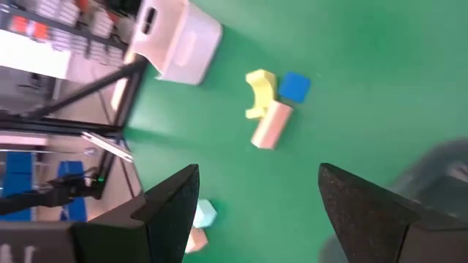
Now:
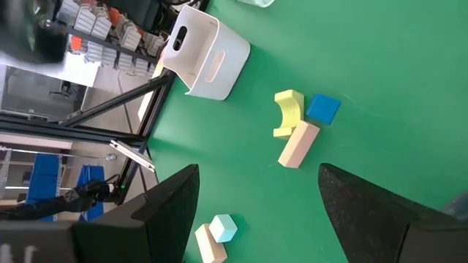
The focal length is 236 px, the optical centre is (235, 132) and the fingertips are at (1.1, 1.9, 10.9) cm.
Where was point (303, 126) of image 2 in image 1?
[275, 106]
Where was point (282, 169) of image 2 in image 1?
[256, 150]
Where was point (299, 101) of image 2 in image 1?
[271, 81]
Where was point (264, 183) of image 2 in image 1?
[240, 166]
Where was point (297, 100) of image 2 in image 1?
[269, 80]
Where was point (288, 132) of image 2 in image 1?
[261, 113]
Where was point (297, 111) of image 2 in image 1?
[269, 91]
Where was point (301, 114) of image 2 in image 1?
[273, 94]
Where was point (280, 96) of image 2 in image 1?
[252, 76]
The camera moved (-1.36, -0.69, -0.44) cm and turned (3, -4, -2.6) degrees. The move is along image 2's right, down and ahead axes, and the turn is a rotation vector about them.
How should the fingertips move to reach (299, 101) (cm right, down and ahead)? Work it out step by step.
Same point in image 1: (271, 81)
Lens distortion: small
Corrected for the turn = (271, 81) rotated by (-3, 4, 2.6) degrees = (290, 95)
Parallax in x = 290 - 299 = -9 px, too small to triangulate
Depth by eye ≈ 30.8 cm
Right of the camera ≈ 8.4 cm
Down from the camera ≈ -4.2 cm
From the fingertips = (right, down, depth) - fingertips = (8.4, -4.2, 30.8) - (1.1, 1.9, 10.9) = (7.3, -6.1, 19.9) cm
If I closed now, would that point be between the fingertips? no
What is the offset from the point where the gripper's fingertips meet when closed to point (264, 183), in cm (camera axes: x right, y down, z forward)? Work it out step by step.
Same point in image 1: (240, 166)
Lens distortion: small
Corrected for the turn = (240, 166) rotated by (-3, 4, 2.6) degrees = (255, 179)
Parallax in x = 255 - 264 = -9 px, too small to triangulate
Depth by eye ≈ 34.8 cm
Right of the camera = (x - centre x) · depth / focal length = (264 - 235) · 34.8 / 236 = 4.3 cm
Down from the camera = (y - centre y) · depth / focal length = (183 - 132) · 34.8 / 236 = 7.5 cm
From the fingertips = (right, down, depth) - fingertips = (4.3, 7.5, 34.8) - (1.1, 1.9, 10.9) = (3.2, 5.6, 23.9) cm
If I closed now, would that point be between the fingertips? no
